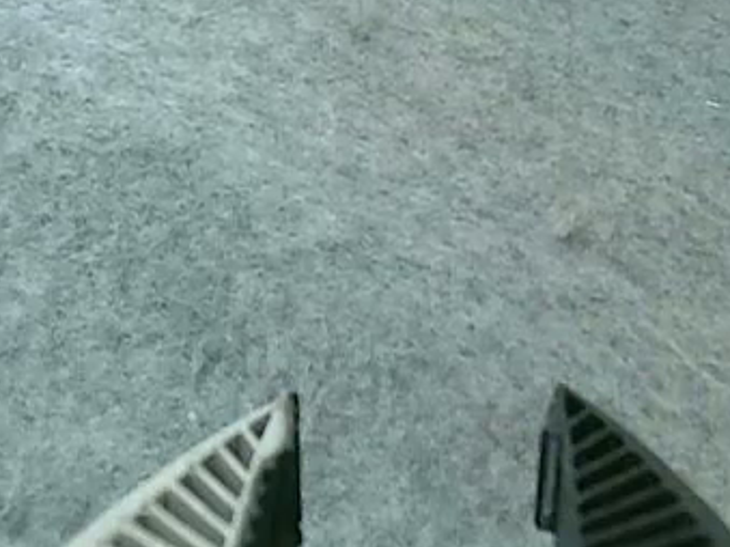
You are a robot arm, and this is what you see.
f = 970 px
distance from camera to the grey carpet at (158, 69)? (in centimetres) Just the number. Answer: 26.3
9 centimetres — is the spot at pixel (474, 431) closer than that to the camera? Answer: No.
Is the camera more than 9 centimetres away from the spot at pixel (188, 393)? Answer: Yes.
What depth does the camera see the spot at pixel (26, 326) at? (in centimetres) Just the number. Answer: 21.3
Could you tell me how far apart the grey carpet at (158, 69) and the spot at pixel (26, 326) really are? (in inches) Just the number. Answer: 3.3
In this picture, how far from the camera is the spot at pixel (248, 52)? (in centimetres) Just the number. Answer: 27.3
